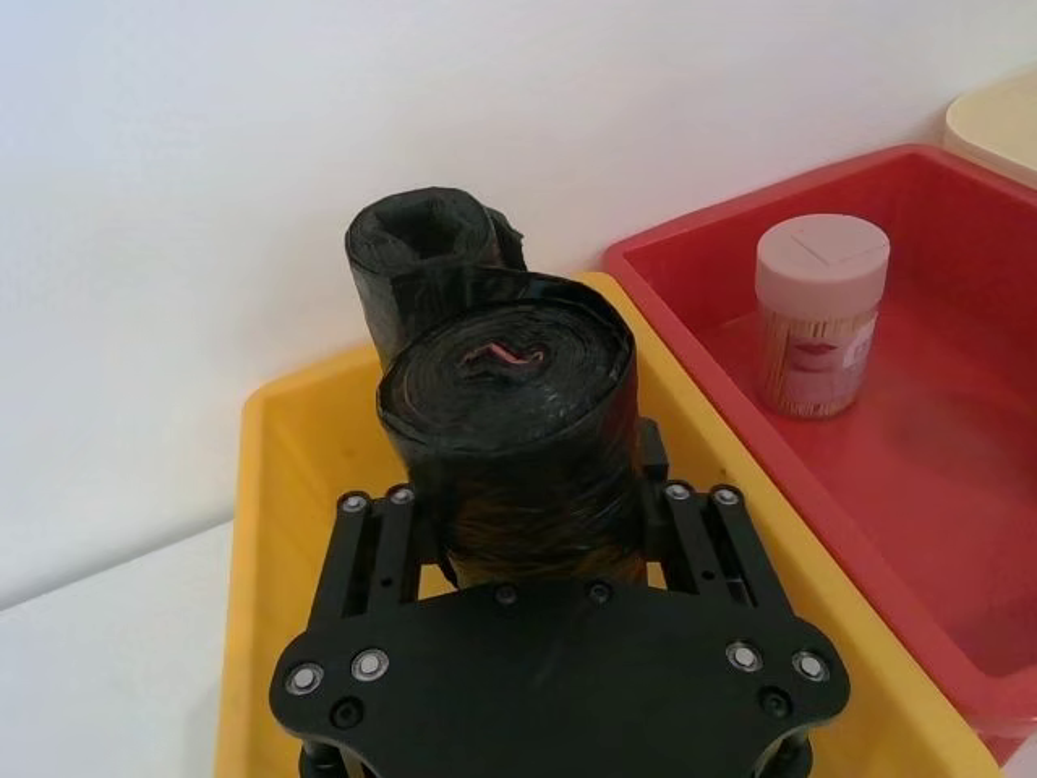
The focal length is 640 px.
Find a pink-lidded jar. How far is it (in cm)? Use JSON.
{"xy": [822, 263], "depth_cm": 25.5}
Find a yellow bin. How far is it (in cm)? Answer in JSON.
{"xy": [315, 444], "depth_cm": 31.1}
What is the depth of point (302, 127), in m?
0.234
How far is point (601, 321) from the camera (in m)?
0.144
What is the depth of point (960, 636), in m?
0.223
